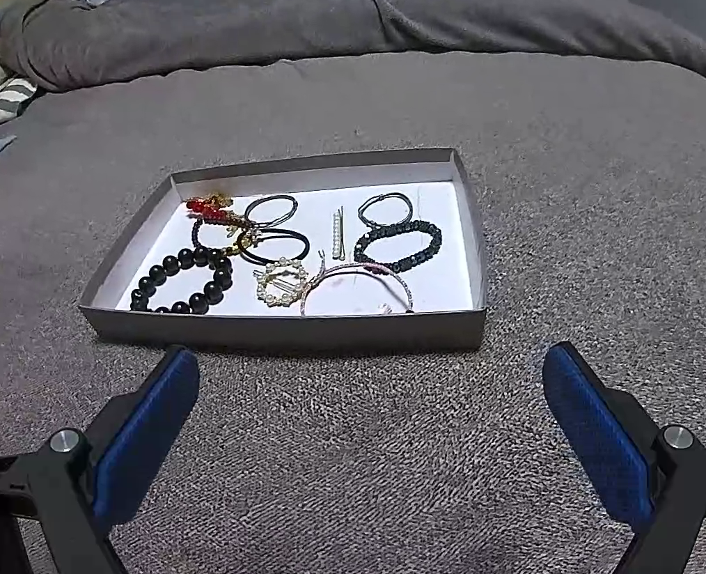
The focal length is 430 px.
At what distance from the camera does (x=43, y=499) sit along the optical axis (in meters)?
0.05

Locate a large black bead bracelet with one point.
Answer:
(181,279)

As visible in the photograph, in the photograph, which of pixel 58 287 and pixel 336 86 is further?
pixel 336 86

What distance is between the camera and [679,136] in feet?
1.33

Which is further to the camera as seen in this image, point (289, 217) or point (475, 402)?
point (289, 217)

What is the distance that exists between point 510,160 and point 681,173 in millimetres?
203

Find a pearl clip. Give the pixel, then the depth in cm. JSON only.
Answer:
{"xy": [338, 232], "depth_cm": 35.6}

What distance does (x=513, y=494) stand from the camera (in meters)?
0.19

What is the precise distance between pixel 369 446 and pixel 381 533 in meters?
0.05

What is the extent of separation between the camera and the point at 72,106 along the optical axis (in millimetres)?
740

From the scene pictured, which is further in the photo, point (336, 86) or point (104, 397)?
point (336, 86)

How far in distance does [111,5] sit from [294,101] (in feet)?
3.39

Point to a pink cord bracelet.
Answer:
[358, 287]

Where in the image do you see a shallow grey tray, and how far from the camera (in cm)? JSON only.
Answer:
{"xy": [288, 328], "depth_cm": 25.7}

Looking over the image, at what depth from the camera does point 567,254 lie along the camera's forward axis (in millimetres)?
301

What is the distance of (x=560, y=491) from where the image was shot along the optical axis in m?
0.19

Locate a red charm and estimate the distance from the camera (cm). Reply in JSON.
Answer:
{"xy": [205, 207], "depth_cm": 39.8}

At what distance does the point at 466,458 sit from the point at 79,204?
0.51 m

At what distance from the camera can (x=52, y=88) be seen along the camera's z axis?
0.83 metres

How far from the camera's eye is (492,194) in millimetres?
367

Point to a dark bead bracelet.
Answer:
[397,245]

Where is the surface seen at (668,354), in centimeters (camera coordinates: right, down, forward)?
(20.3, 5.1, 22.3)

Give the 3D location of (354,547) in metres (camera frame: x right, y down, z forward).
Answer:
(-0.001, 0.130, 0.184)
